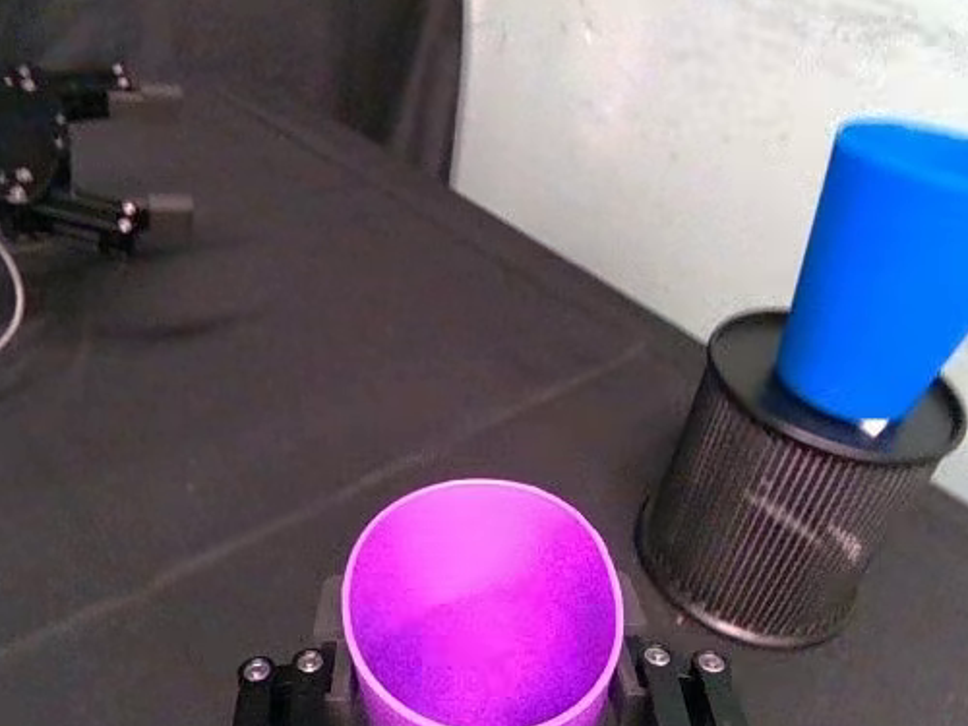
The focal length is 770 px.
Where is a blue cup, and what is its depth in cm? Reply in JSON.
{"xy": [928, 221], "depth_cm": 19.9}
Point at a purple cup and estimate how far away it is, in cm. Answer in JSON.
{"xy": [481, 597], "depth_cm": 17.1}
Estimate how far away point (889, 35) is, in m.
0.557
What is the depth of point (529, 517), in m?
0.161
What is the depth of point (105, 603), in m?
0.272
